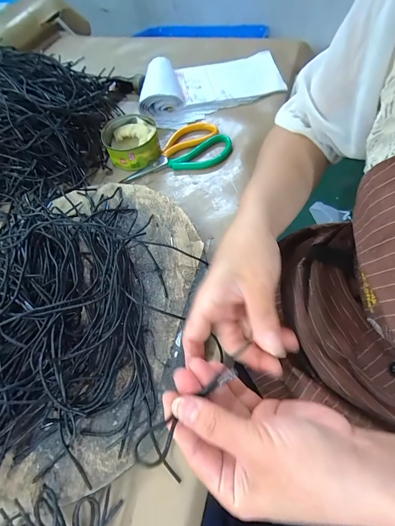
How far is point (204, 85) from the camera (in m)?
0.488
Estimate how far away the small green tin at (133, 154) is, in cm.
44.0
